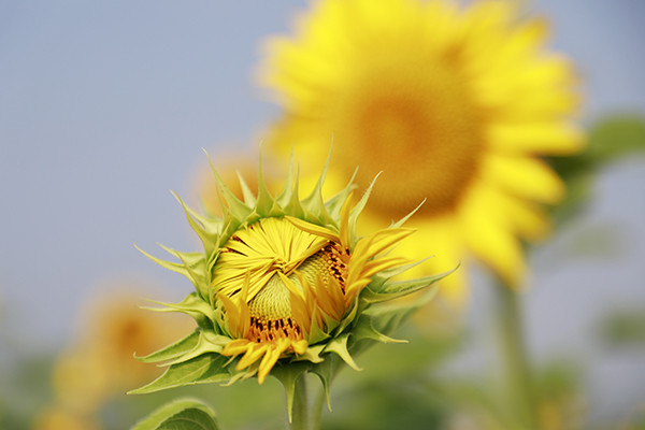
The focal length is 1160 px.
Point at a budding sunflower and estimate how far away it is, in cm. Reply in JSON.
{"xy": [284, 288], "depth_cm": 43.3}
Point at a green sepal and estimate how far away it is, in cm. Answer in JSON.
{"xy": [190, 374], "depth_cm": 42.6}
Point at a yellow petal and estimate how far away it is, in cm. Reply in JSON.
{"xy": [522, 177], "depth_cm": 85.6}
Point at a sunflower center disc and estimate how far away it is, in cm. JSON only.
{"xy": [410, 135], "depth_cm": 80.3}
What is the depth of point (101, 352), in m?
0.998
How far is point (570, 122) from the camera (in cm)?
84.6
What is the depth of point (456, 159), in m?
0.832
